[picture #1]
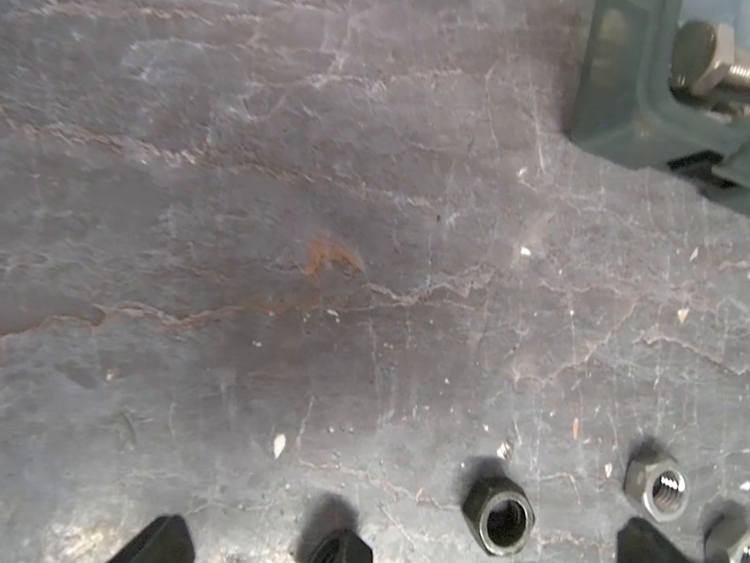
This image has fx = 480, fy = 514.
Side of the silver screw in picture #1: right.
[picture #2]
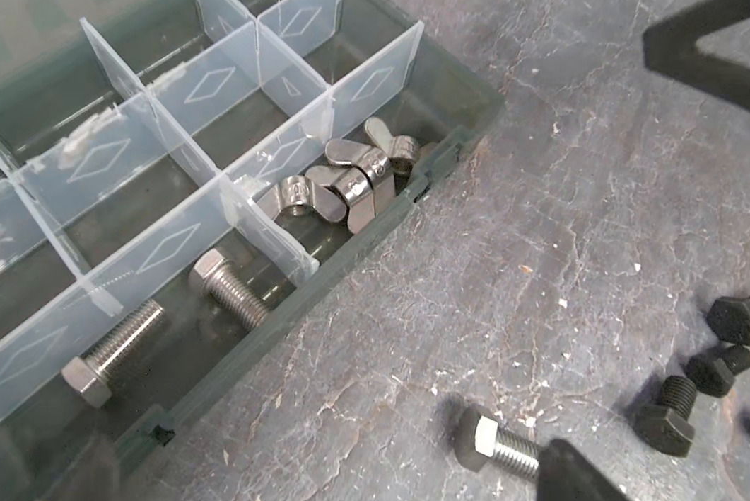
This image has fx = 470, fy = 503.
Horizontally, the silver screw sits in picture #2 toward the left.
